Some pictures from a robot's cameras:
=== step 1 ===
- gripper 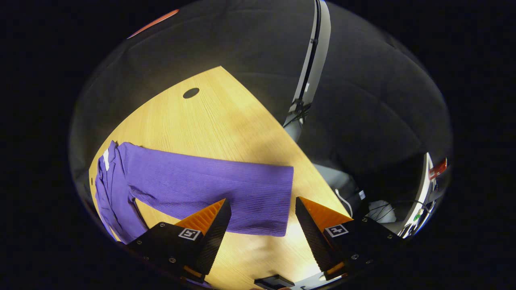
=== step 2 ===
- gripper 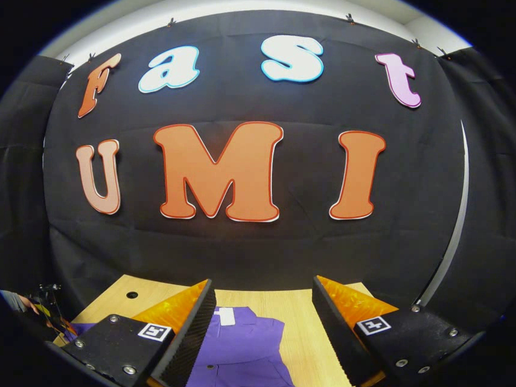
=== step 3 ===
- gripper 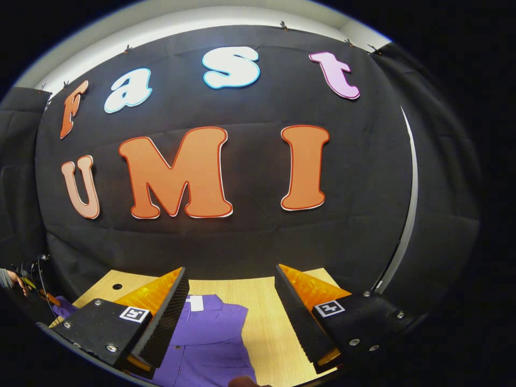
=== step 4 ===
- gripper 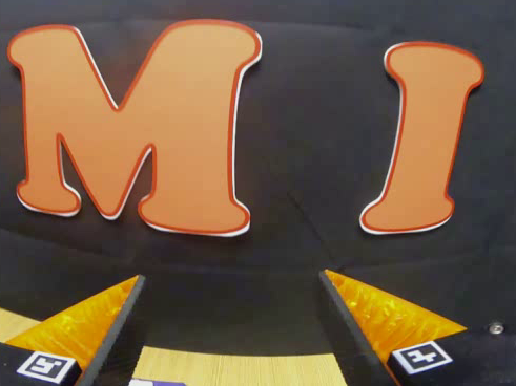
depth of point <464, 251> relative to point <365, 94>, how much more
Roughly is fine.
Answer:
0.11 metres
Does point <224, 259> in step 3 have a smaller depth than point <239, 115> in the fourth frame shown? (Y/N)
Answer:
N
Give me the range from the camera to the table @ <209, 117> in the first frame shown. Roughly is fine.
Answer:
0.25 metres
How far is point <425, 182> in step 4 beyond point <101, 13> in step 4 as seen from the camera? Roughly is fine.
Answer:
0.09 metres
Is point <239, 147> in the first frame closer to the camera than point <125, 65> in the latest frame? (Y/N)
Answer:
Y
